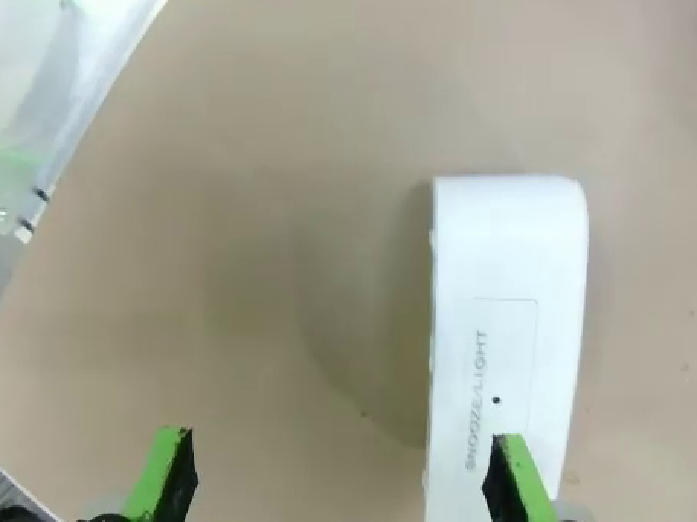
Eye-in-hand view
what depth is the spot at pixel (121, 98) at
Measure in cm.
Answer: Roughly 23.1cm from the viewpoint.
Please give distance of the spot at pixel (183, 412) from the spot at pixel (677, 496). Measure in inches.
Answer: I get 10.3in.
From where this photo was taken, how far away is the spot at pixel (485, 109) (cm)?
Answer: Maybe 21.9cm.
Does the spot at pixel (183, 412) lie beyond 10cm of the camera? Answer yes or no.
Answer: Yes.
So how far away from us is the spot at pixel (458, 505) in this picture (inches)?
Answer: It's about 6.9in away.
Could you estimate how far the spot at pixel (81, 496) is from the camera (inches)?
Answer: That's 10.6in.
